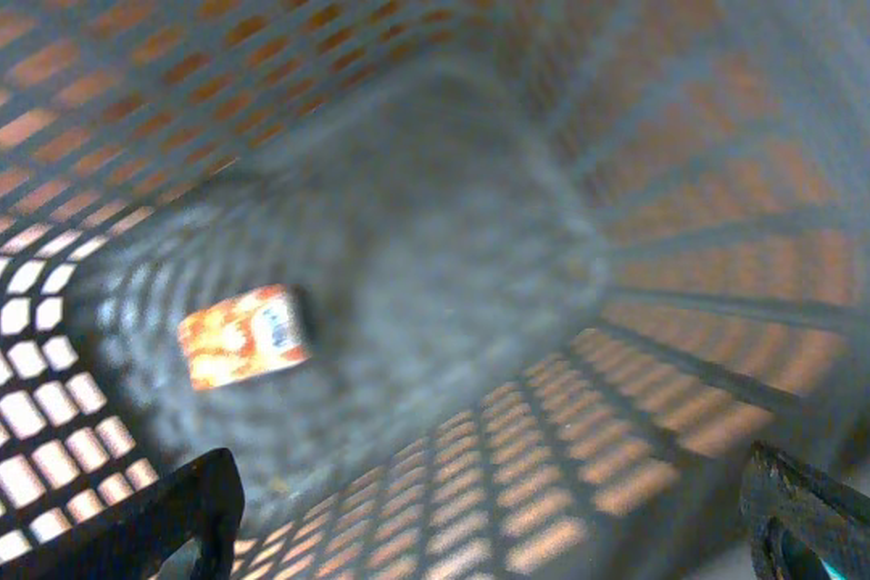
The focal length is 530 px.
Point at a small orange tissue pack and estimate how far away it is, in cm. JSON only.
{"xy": [240, 337], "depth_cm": 34.9}
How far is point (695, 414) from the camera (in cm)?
20.3
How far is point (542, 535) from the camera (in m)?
0.180
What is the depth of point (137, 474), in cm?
35.1
